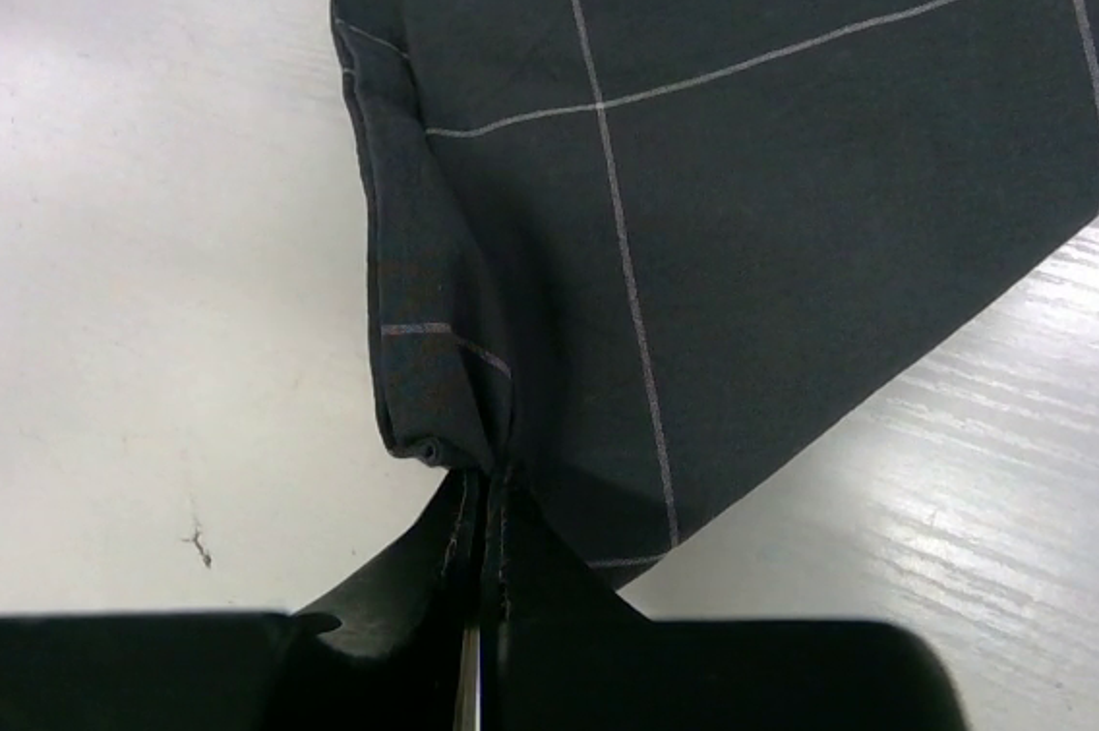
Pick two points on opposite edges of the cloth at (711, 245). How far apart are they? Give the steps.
Actual size ≈ 14.4 cm
Endpoints: (370, 245), (1059, 245)
Apparent size = 1059 - 370 = 689 px
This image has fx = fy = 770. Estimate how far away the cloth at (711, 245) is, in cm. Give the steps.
Distance = focal length * actual size / apparent size = 770 * 14.4 / 689 = 16.1 cm
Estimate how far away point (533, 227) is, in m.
0.181
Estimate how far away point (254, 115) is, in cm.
21.8
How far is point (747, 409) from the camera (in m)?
0.169
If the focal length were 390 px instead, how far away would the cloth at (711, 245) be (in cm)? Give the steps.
Distance = focal length * actual size / apparent size = 390 * 14.4 / 689 = 8.2 cm
